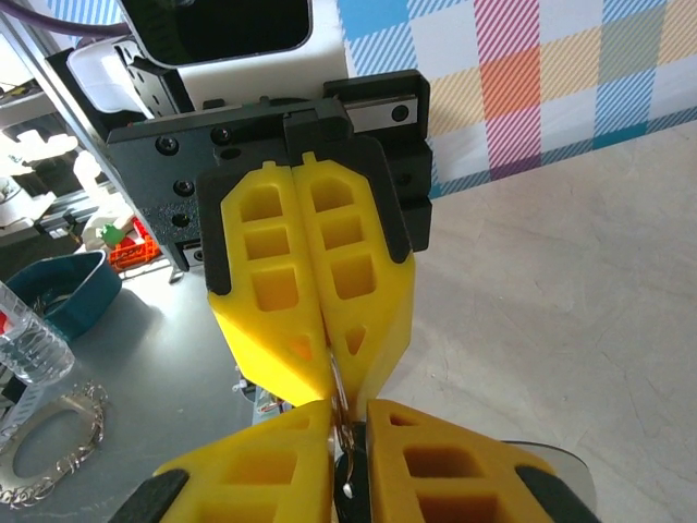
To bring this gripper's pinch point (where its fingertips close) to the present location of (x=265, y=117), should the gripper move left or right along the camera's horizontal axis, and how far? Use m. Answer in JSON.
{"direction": "left", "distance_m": 0.025}

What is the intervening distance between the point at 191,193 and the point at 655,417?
404mm

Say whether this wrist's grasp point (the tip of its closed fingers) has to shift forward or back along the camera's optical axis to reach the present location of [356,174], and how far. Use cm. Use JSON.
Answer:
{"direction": "forward", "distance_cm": 2.0}

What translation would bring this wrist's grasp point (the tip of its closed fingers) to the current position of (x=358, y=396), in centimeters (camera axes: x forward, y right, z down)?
(-0.1, 0.2, -0.7)

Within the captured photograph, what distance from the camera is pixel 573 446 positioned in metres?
0.355

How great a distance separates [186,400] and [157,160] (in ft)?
1.501

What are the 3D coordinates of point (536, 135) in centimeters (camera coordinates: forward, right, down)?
(69.5, 31.5, -20.8)

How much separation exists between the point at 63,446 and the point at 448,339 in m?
0.480

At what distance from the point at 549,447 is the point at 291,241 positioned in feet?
1.136

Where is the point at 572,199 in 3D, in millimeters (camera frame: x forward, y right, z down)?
(585, 315, -87)

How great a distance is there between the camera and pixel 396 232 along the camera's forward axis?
0.106m

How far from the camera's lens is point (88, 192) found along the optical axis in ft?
3.638

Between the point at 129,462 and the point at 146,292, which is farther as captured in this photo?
the point at 146,292

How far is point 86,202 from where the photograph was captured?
1.113 metres

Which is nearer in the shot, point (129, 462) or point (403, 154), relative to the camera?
point (403, 154)

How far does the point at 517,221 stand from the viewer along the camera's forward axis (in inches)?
23.01

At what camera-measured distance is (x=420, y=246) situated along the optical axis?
17.2 centimetres

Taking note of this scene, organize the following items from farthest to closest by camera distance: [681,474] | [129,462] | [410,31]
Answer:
1. [410,31]
2. [129,462]
3. [681,474]

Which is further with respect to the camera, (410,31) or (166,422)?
(410,31)

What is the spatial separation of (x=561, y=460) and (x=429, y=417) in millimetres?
339

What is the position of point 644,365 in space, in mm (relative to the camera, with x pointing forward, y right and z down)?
(387, 274, 93)

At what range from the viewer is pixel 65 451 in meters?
0.510

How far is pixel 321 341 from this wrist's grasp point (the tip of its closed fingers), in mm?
19

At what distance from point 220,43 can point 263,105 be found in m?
0.026

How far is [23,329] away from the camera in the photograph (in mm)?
570

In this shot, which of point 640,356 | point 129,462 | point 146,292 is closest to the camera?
point 640,356

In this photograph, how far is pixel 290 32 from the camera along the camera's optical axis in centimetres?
10.9
